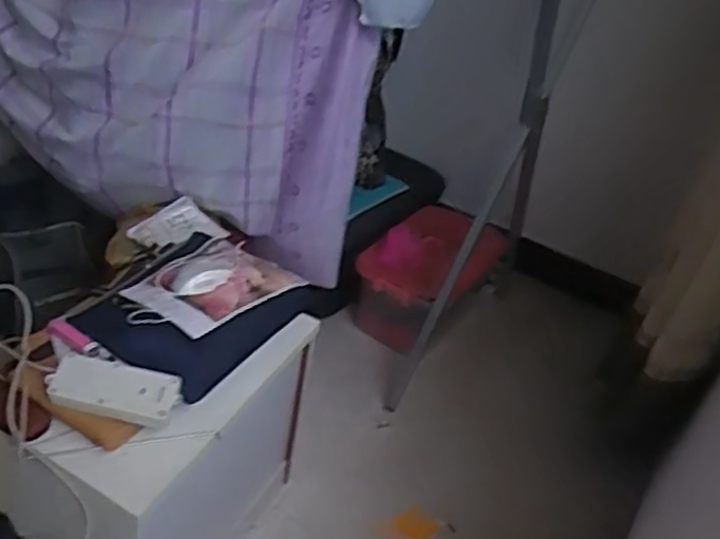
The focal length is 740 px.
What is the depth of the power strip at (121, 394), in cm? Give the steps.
Edges: (49, 375), (174, 408)
True span ~ 18.7 cm
Span in the image = sqrt((174 - 49)**2 + (408 - 375)**2) = 129 px
Depth = focal length * true span / span in the image = 740 * 18.7 / 129 = 107.3 cm
